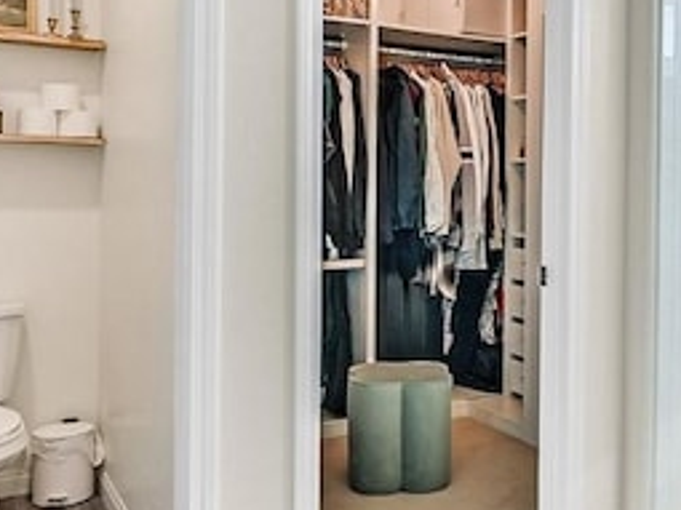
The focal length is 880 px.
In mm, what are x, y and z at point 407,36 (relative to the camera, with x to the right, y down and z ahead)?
(327, -1057, 4204)

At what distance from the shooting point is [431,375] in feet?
11.7

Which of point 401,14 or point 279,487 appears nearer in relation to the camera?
point 279,487

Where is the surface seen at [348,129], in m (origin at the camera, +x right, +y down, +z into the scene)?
(0.05, -0.54, 3.82)

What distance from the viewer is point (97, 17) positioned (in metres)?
3.61

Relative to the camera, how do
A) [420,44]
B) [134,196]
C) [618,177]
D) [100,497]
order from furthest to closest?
1. [420,44]
2. [100,497]
3. [134,196]
4. [618,177]

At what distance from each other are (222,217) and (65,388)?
199 centimetres

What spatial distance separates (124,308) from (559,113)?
1622 mm

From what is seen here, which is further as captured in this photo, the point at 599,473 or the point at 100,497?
the point at 100,497

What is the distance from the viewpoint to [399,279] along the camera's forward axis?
4266 mm

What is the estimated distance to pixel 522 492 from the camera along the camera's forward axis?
343 centimetres

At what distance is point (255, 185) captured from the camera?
200cm

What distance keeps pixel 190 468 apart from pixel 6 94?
81.0 inches

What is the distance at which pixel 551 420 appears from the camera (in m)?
2.48

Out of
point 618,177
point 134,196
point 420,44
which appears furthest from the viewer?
point 420,44

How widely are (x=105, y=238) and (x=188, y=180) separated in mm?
1669

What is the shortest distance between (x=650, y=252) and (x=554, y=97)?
1.71 ft

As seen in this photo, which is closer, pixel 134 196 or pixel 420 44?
pixel 134 196

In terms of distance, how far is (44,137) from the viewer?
11.2 feet

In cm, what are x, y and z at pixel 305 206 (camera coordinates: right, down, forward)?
(-7, -11, 203)

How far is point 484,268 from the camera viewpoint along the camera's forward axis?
425cm

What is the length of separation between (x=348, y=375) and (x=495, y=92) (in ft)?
5.01

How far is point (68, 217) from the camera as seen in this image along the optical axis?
11.9 ft
